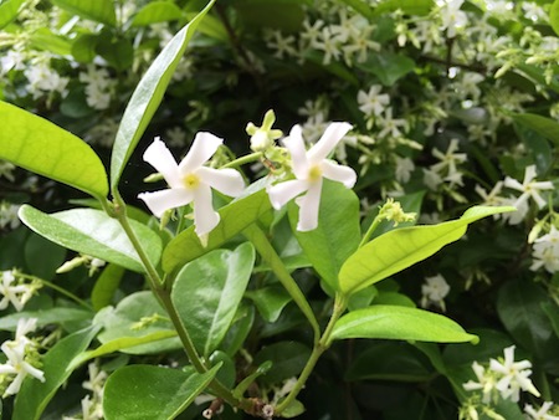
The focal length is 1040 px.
Measure the white petal seen at (297, 152) to the point at (352, 216), straight line. (Unit: inches)
2.3 in
Estimate the real-world distance between the point at (529, 344) and the green stem seen at (314, 354). (Unit: inches)
3.7 in
what depth is the green stem seen at (314, 354) at
(Unit: inches)
10.0 in
Where along the depth axis is the green leaf seen at (404, 249), counting from the camera? (Unit: inches)
9.2 in
Which one is farther, camera-wise: the point at (206, 327) or the white petal seen at (297, 152)?
The point at (206, 327)
Which would the camera see as farther away: the point at (352, 216) or the point at (529, 344)?
The point at (529, 344)
What's the distance to the point at (380, 315) from the camera position? (Unit: inches)
10.0 in
How far from the green leaf seen at (404, 249) is the point at (206, 327)? (Unit: inches)
2.5 in
